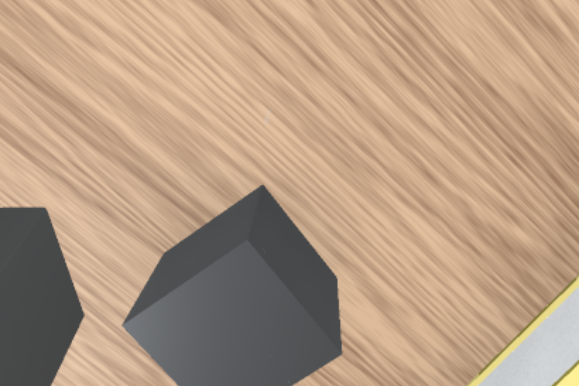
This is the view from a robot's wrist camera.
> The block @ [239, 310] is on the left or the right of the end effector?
Easy: left.
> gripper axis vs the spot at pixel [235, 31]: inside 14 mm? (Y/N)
N
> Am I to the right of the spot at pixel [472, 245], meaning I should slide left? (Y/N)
N
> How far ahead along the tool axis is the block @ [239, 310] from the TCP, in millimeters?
Still 17 mm.
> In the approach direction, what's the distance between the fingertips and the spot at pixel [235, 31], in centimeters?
Approx. 6.5 cm.
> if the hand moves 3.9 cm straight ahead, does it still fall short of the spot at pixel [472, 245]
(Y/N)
Y
